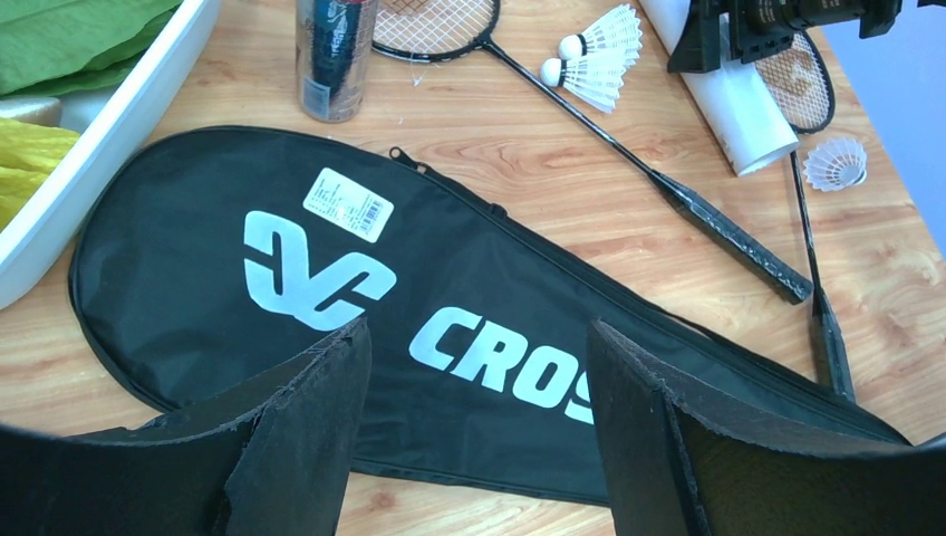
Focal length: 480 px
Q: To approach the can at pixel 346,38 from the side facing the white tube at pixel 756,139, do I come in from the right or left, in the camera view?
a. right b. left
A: a
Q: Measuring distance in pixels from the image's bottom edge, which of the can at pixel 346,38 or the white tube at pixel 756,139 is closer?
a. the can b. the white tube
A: b
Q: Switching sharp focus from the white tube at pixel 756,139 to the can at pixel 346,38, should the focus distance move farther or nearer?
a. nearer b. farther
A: a
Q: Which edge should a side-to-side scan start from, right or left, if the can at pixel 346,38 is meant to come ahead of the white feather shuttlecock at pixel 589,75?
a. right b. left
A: b
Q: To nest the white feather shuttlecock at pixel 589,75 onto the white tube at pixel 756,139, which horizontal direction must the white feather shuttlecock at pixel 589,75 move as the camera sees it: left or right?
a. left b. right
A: b
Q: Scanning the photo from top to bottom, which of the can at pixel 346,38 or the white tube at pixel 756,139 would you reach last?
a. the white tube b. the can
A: a
